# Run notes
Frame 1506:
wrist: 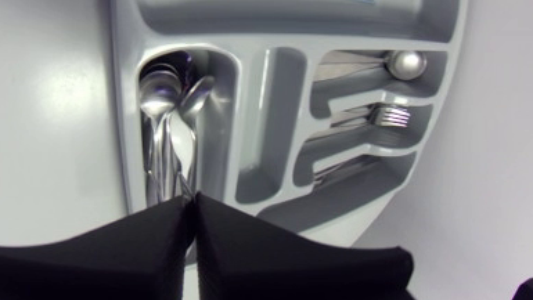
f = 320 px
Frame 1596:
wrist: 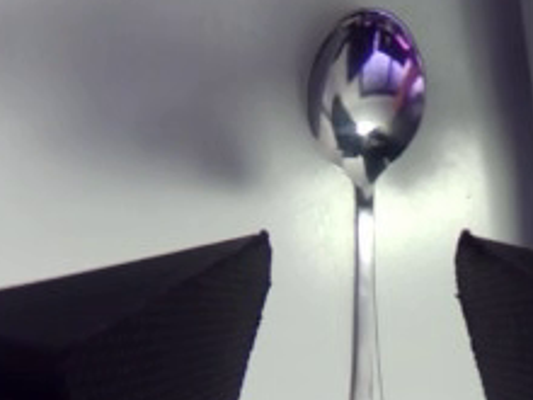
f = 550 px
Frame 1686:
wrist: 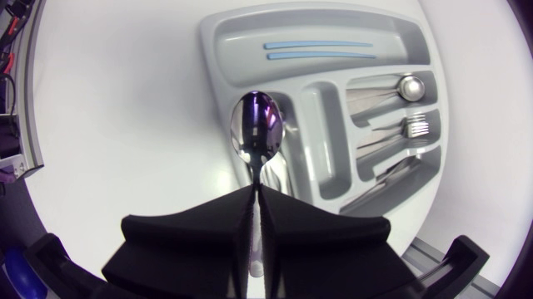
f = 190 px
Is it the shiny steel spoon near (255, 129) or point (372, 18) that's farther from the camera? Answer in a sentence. Between the shiny steel spoon near (255, 129) and point (372, 18), the more distant from the lens is point (372, 18).
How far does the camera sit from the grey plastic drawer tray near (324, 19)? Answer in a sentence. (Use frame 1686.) The estimated depth of the grey plastic drawer tray near (324, 19) from the camera is 18.8 cm.
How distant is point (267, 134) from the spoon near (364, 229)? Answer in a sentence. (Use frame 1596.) Point (267, 134) lies at a distance from the spoon near (364, 229) of about 3.5 cm.
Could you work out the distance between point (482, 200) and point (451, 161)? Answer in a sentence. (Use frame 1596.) A straight line from point (482, 200) to point (451, 161) would be 1.4 cm long.
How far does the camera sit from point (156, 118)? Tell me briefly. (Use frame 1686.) Point (156, 118) is at a depth of 18.2 cm.
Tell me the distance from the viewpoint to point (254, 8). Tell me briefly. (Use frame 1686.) The distance from the camera to point (254, 8) is 15.4 cm.
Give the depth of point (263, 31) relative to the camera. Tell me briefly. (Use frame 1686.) Point (263, 31) appears at a camera distance of 19.2 cm.
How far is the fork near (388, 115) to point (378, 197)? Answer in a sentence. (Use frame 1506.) The estimated distance from point (378, 197) to the fork near (388, 115) is 10.0 cm.
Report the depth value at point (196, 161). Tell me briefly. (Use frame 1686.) The scene depth at point (196, 161) is 19.6 cm.
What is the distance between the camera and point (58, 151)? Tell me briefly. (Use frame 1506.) The scene depth at point (58, 151) is 17.5 cm.
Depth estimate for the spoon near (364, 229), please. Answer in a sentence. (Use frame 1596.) The spoon near (364, 229) lies at roughly 14.3 cm from the camera.
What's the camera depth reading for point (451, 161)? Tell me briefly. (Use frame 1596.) Point (451, 161) lies at roughly 13.5 cm from the camera.
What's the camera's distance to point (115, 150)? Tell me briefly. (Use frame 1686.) Point (115, 150) is at a depth of 17.4 cm.
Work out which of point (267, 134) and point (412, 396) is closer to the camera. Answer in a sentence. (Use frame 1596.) Of point (267, 134) and point (412, 396), the camera is closer to point (267, 134).
